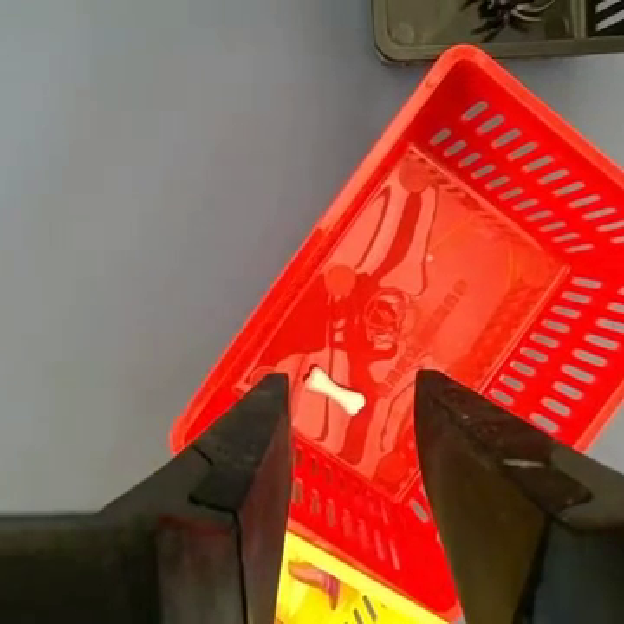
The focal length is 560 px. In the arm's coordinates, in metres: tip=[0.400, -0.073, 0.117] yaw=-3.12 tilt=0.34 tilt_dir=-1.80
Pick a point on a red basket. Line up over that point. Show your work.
Red basket: at (472, 276)
Where the gripper would land: (296, 349)
Gap right in the image ≈ 0.073 m
Gap up in the image ≈ 0.029 m
Image right, in the arm's axes = (cos(yaw), sin(yaw)) = (cos(-3.12), sin(-3.12)) = (-1.000, -0.022)
Image up, in the arm's axes = (-sin(yaw), cos(yaw)) = (0.022, -1.000)
Move = gap right × image right + gap up × image up = 0.073 × (-1.000, -0.022) + 0.029 × (0.022, -1.000) = (-0.072, -0.031) m
Target = tip + move = (0.400, -0.073) + (-0.072, -0.031) = (0.328, -0.104) m
Distance to move = √((-0.072)² + (-0.031)²) = 0.078 m
Lined up already (within 0.02 m)? 0.078 ≥ 0.02, so no
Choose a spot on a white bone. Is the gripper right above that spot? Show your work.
White bone: at (338, 397)
Where the gripper would land: (296, 349)
Gap right in the image ≈ 0.017 m
Gap up in the image ≈ -0.019 m
Image right, in the arm's axes = (cos(yaw), sin(yaw)) = (cos(-3.12), sin(-3.12)) = (-1.000, -0.022)
Image up, in the arm's axes = (-sin(yaw), cos(yaw)) = (0.022, -1.000)
Move = gap right × image right + gap up × image up = 0.017 × (-1.000, -0.022) + (-0.019) × (0.022, -1.000) = (-0.017, 0.019) m
Target = tip + move = (0.400, -0.073) + (-0.017, 0.019) = (0.383, -0.054) m
Distance to move = √((-0.017)² + 0.019²) = 0.025 m
Lined up (within 0.02 m)? 0.025 ≥ 0.02, so no
